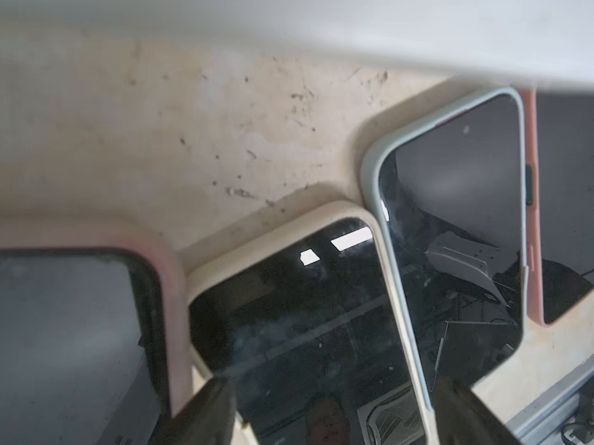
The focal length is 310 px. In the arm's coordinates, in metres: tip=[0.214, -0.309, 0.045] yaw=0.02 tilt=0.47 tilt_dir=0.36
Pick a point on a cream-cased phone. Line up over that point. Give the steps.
Cream-cased phone: pixel (294, 316)
Where the gripper would land: (298, 337)
Gap right in the image ≈ -0.001 m
Gap up in the image ≈ 0.009 m
Image right, in the arm's axes = (cos(yaw), sin(yaw)) = (cos(0.02), sin(0.02)) = (1.000, 0.020)
Image up, in the arm's axes = (-sin(yaw), cos(yaw)) = (-0.020, 1.000)
Move = gap right · image right + gap up · image up = -0.001 · (1.000, 0.020) + 0.009 · (-0.020, 1.000) = (-0.001, 0.009) m
Target = tip + move = (0.214, -0.309) + (-0.001, 0.009) = (0.213, -0.300) m
Length of the move = √((-0.001)² + 0.009²) = 0.009 m
Lined up before moving (within 0.02 m)? 0.009 < 0.02, so yes
